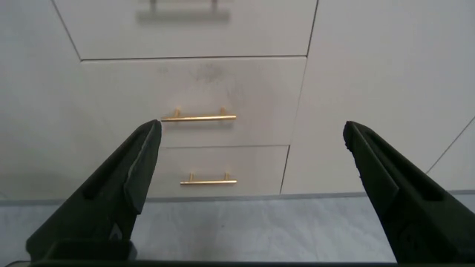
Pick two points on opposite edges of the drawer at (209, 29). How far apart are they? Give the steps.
Actual size ≈ 37.2 cm
Endpoints: (67, 29), (310, 29)
Apparent size = 310 − 67 = 243 px
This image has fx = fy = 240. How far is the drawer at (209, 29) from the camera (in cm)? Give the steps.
Depth = focal length × actual size / apparent size = 240 × 37.2 / 243 = 36.7 cm
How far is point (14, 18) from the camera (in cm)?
34.9
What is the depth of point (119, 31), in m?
0.366
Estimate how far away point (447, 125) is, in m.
0.532
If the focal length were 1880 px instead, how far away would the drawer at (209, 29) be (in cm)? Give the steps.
Depth = focal length × actual size / apparent size = 1880 × 37.2 / 243 = 287.8 cm
